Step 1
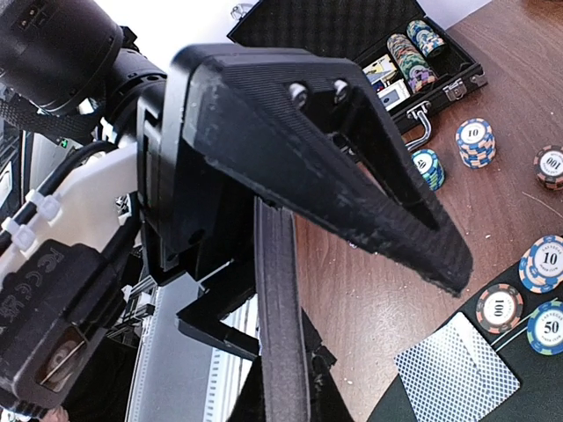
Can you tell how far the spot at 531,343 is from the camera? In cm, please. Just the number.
15.1

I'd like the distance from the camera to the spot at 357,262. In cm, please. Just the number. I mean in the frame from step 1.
33.4

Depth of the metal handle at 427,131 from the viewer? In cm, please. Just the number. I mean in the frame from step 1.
32.3

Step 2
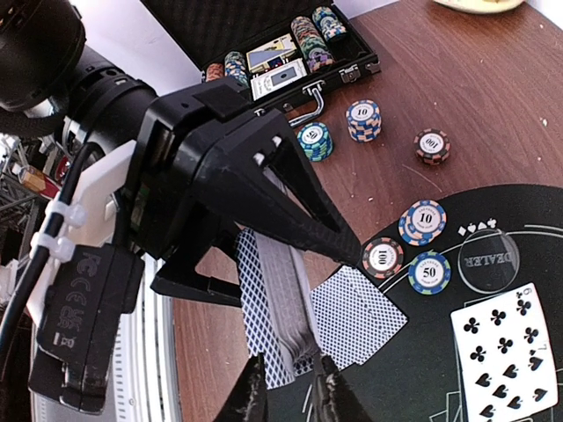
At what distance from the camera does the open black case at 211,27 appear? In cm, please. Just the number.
48.3

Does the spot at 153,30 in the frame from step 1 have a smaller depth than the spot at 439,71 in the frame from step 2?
No

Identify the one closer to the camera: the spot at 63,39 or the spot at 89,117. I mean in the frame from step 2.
spot at 63,39

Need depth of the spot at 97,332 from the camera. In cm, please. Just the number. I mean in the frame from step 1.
8.1

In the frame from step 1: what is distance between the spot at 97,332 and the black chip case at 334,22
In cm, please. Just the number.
54.2

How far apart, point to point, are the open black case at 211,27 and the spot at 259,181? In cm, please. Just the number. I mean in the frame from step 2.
52.3

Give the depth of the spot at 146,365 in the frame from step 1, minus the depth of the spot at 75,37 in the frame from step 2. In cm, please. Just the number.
54.5

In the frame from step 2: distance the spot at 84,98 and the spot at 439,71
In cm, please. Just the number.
40.1

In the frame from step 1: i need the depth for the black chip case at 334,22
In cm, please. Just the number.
45.0

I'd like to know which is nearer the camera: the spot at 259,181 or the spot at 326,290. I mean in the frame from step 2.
spot at 259,181

